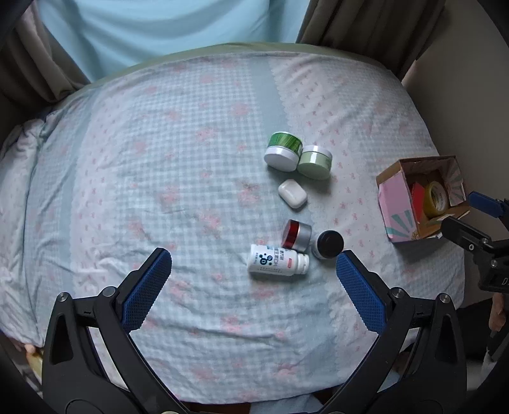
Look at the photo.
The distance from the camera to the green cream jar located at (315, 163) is 0.354 m.
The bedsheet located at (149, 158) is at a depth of 0.403 m.
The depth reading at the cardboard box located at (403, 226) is 0.325 m.
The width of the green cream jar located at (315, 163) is 0.064 m.
